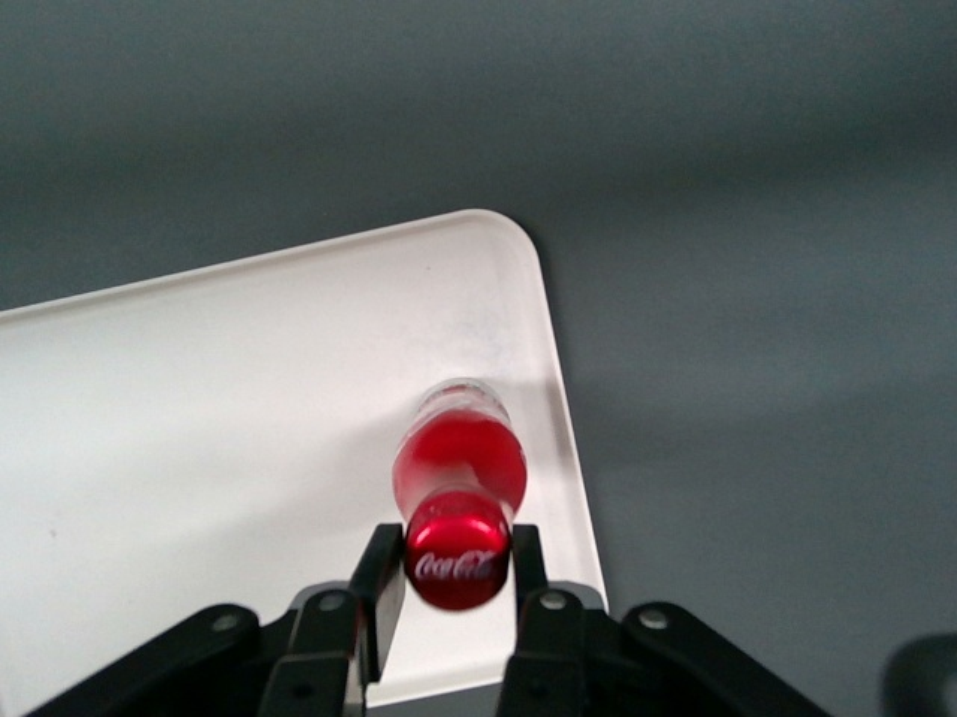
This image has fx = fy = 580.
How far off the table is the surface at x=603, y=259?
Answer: ~0 cm
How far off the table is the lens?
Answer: ~32 cm
